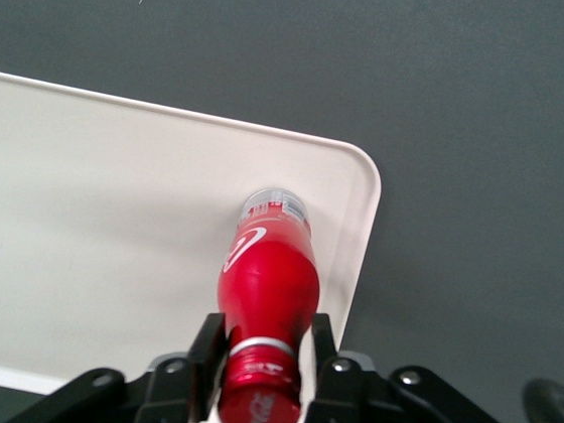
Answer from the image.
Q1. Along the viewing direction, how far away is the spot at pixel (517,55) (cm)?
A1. ~25.7 centimetres

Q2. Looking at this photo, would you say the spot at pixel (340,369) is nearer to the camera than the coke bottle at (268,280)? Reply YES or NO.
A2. YES

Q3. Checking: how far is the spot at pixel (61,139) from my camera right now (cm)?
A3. ~28.2 centimetres

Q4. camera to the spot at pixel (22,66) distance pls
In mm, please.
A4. ~270 millimetres

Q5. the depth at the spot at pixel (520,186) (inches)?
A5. ~11.1 inches

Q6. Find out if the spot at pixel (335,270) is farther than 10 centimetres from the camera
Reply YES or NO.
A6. YES

